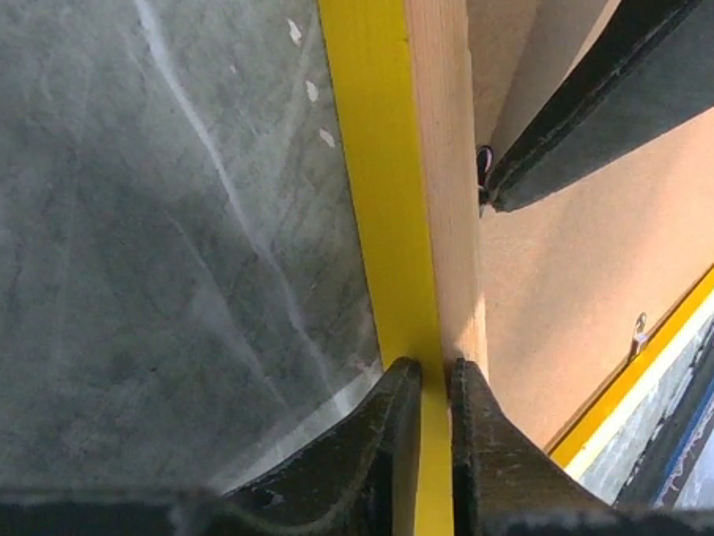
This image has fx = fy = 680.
* **depth at pixel (691, 410):** 0.39 meters
* **pixel (286, 327) distance from lens:** 0.13 meters
* **depth at pixel (522, 191):** 0.14 meters
* **depth order pixel (52, 284) vs pixel (565, 67) - farther:** Pixel (565, 67)
* **distance from camera to pixel (476, 128):** 0.15 meters
* **distance from camera to pixel (542, 191):** 0.14 meters
